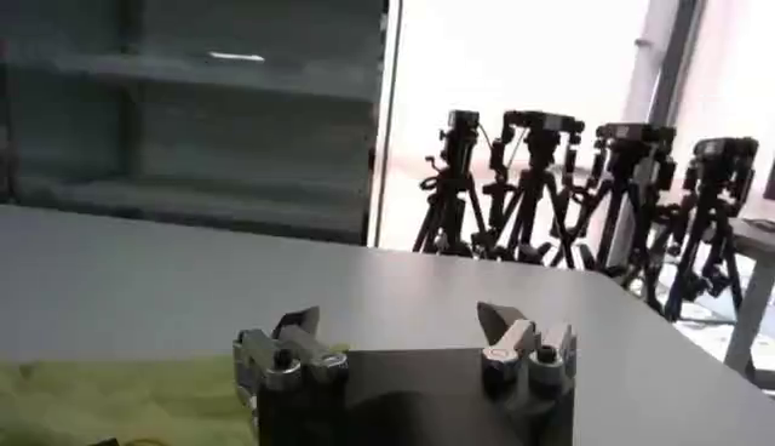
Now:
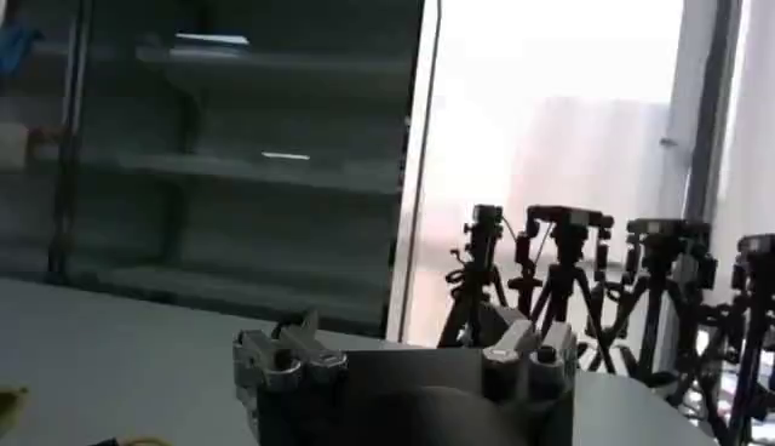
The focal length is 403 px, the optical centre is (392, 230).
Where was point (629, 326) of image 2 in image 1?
[589, 226]
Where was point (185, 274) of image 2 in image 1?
[150, 188]
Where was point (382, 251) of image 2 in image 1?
[356, 159]
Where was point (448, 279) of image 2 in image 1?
[423, 186]
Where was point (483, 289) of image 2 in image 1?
[458, 195]
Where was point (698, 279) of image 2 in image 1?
[657, 181]
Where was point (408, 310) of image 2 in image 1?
[382, 217]
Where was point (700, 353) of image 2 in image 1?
[649, 248]
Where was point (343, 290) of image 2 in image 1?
[318, 199]
